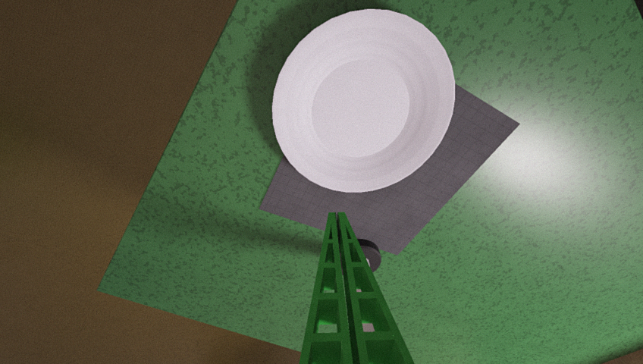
Q: Can you estimate how far pixel (297, 118) is from the plate at pixel (363, 100), in centimeters?
A: 8.8 cm
Q: Please report the distance between the lens and the plate at pixel (363, 100). In centimeters, please.
A: 32.1 cm
Q: What's the as-the-crow-flies distance from pixel (194, 133) to pixel (281, 171), in centimeters?
A: 12.9 cm
Q: Depth of pixel (155, 7) from the viewer, in centimeters?
A: 87.3 cm
Q: If you measured straight from pixel (155, 7) to pixel (164, 287) with a ruler, what would you get, in centimeters?
A: 93.8 cm
Q: What distance is pixel (194, 133) from the camera at, in centimeters?
A: 33.9 cm
Q: What depth would a depth sensor at the camera report for pixel (281, 171), in centimeters?
A: 37.7 cm
